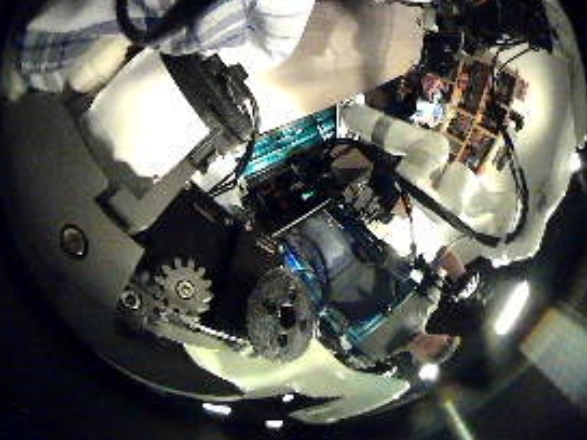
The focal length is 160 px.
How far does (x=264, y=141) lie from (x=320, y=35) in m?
0.27

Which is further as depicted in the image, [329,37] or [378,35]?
[378,35]

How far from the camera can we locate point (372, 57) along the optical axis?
0.696 feet

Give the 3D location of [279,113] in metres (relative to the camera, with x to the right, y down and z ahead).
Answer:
(-0.024, -0.171, 0.229)

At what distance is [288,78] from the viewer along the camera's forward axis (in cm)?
18.2

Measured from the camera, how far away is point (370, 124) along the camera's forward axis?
0.36 metres

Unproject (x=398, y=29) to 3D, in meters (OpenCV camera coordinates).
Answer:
(0.299, -0.432, 0.167)

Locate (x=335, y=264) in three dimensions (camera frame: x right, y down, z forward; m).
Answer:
(0.176, 0.203, 0.760)

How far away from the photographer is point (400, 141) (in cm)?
32.2

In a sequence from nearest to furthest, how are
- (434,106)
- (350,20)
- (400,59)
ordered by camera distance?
1. (350,20)
2. (400,59)
3. (434,106)

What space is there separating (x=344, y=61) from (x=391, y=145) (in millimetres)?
242

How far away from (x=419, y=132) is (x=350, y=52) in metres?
0.25

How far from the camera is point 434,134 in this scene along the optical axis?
0.896 feet

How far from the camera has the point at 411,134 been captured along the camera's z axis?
0.30 metres

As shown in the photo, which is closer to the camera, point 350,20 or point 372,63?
point 350,20

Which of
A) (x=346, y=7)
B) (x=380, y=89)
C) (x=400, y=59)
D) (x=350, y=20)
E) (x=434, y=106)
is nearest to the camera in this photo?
(x=346, y=7)

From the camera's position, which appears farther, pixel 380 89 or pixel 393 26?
pixel 380 89

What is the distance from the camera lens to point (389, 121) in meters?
0.33

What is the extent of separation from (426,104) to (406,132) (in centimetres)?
130.2

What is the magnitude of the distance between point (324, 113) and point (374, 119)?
0.470 feet

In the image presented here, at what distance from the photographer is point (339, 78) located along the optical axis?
0.738 ft

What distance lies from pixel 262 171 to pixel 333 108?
0.28m

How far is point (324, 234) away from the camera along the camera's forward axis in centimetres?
79.3
